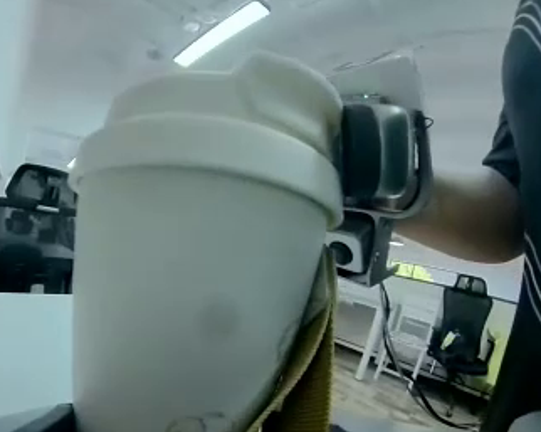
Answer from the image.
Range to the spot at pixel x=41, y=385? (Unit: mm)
About 137 mm
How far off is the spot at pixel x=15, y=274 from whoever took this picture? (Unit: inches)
About 26.3 in
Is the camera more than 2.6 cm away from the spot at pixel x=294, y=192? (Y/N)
Y
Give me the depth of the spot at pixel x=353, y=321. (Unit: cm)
About 308.3 cm
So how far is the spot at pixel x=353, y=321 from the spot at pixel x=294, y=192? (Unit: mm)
About 3438 mm
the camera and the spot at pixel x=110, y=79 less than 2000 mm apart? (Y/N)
N
